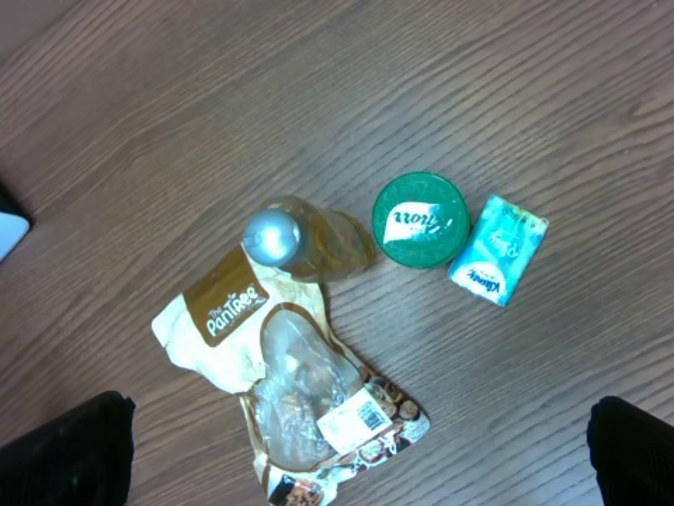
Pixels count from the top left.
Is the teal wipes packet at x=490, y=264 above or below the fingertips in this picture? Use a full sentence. The teal wipes packet at x=490, y=264 appears above the fingertips in the picture.
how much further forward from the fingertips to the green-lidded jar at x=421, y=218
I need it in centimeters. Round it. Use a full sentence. The forward offset of the green-lidded jar at x=421, y=218 from the gripper's fingertips along the gripper's pointing direction is 21cm.
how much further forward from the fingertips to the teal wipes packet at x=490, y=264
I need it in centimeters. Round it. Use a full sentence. The forward offset of the teal wipes packet at x=490, y=264 from the gripper's fingertips along the gripper's pointing direction is 24cm.
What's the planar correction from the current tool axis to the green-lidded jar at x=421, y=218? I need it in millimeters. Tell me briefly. Move the gripper 31mm to the right and 34mm down.
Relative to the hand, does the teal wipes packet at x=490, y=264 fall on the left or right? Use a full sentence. Relative to the end effector, the teal wipes packet at x=490, y=264 falls on the right.
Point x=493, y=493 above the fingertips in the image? No.
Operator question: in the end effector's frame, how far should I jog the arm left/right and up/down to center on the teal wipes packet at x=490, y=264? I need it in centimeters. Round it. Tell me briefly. The gripper should go 9cm to the right and 8cm down.
